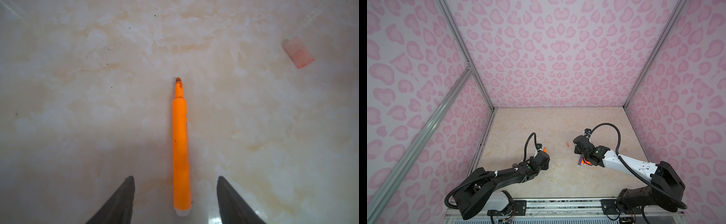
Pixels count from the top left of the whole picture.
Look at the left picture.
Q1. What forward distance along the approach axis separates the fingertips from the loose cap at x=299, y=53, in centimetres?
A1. 11.2 centimetres

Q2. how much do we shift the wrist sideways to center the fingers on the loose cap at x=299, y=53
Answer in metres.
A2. right: 0.162 metres

